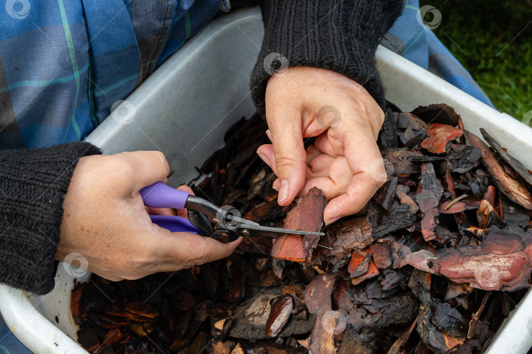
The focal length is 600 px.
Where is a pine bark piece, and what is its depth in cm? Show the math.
Pixel: (303, 223)
Endpoints: (286, 259), (319, 189)
Span in the image = √((319 − 286)² + (259 − 189)²) = 77 px
True span ≈ 5.6 cm
Distance from the camera = focal length × true span ÷ span in the image = 600 × 5.6 ÷ 77 = 43.6 cm
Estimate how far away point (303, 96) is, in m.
0.458
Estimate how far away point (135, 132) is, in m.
0.520
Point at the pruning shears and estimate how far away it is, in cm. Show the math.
Pixel: (205, 216)
Endpoints: (142, 199), (324, 235)
Span in the image = √((324 − 142)² + (235 − 199)²) = 186 px
True span ≈ 13.7 cm
Distance from the camera = focal length × true span ÷ span in the image = 600 × 13.7 ÷ 186 = 44.2 cm
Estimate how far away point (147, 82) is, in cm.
53.3
